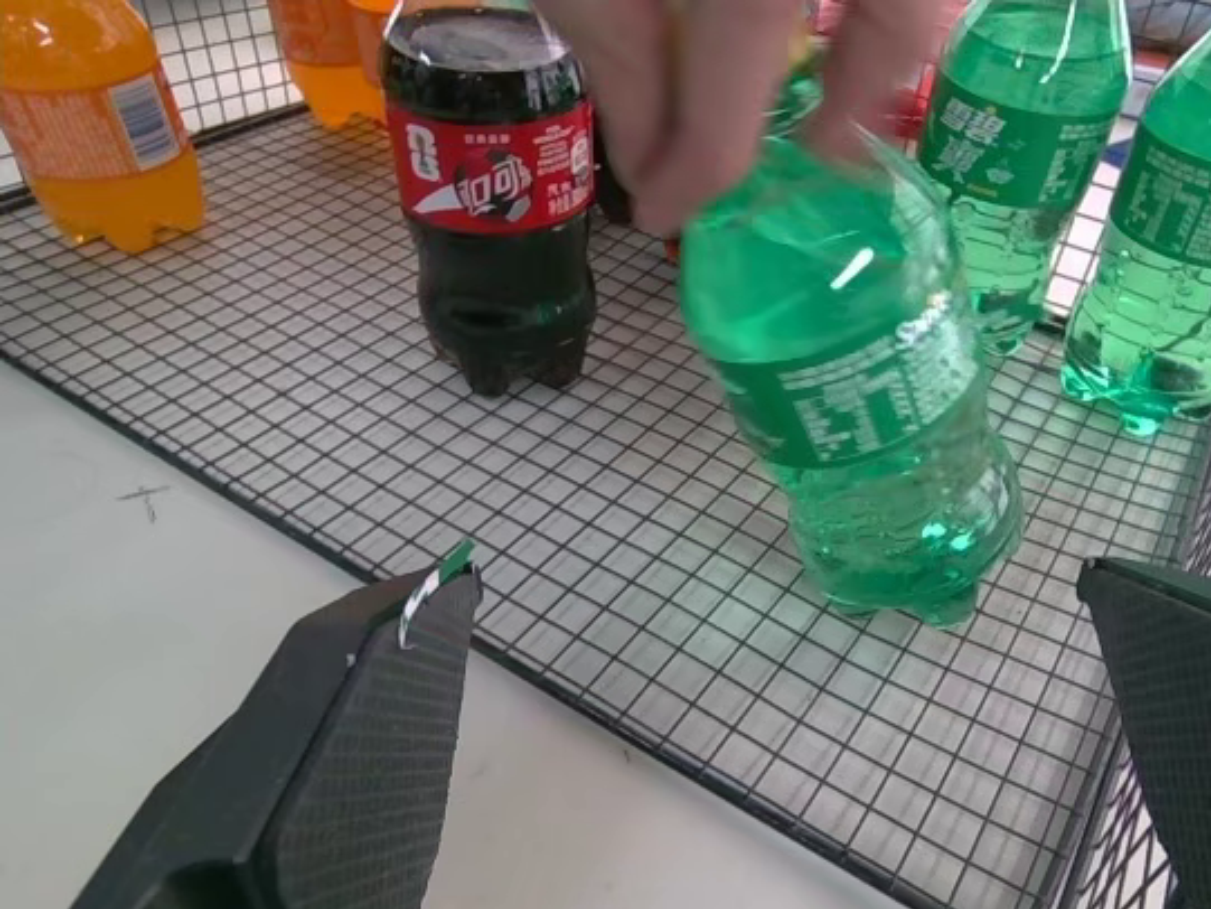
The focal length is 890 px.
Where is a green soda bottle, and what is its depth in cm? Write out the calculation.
Position in the image: (862, 379)
Endpoints: (732, 410), (979, 346)
Apparent size = √((979 - 732)² + (410 - 346)²) = 255 px
Actual size ≈ 5.6 cm
Depth = focal length × actual size / apparent size = 890 × 5.6 / 255 = 19.5 cm
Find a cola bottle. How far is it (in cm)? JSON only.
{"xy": [498, 189], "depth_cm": 26.6}
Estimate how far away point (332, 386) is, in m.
0.332
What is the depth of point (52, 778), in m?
0.214
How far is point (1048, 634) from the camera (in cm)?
26.7
